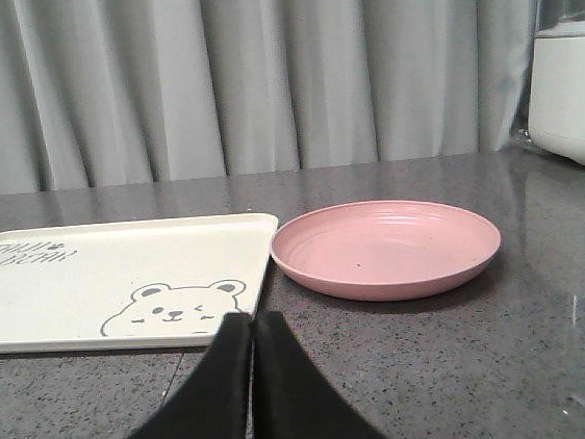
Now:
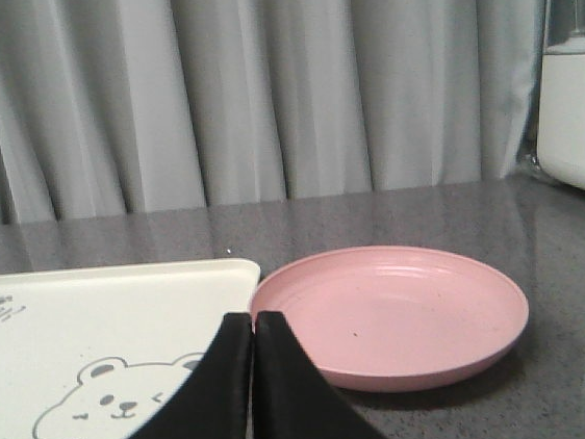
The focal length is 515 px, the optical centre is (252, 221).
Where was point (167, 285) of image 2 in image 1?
[197, 234]
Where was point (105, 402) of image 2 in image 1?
[156, 311]
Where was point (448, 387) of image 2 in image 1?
[431, 298]
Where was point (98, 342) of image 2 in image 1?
[144, 274]
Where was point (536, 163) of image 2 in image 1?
[528, 137]
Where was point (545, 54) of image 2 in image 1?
[537, 38]
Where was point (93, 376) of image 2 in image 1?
[143, 295]
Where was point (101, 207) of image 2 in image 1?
[131, 177]
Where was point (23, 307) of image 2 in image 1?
[75, 251]
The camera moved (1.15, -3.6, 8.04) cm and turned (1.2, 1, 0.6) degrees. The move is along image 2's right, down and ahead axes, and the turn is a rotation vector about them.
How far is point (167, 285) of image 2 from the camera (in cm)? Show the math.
In image 1: (197, 234)
Lens distortion: small
Without the rotation = (197, 234) rotated by (-1.2, -1, -0.6) degrees = (188, 245)
Parallax in y = 245 - 285 = -40 px
Pixels from centre = 245 - 221 = 24 px
Depth = (focal length * move down - pixels from centre * move ahead) / parallax = (515 * (-3.6) - 24 * 8.04) / (-40) = (-1854 - 192.96) / (-40) = -2046.96 / (-40) = 51.2 cm
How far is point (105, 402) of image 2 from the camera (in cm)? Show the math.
In image 1: (156, 311)
Lens distortion: small
Without the rotation = (156, 311) rotated by (-1.2, -1, -0.6) degrees = (147, 324)
Parallax in y = 324 - 402 = -78 px
Pixels from centre = 324 - 221 = 103 px
Depth = (focal length * move down - pixels from centre * move ahead) / parallax = (515 * (-3.6) - 103 * 8.04) / (-78) = (-1854 - 828.12) / (-78) = -2682.12 / (-78) = 34.4 cm
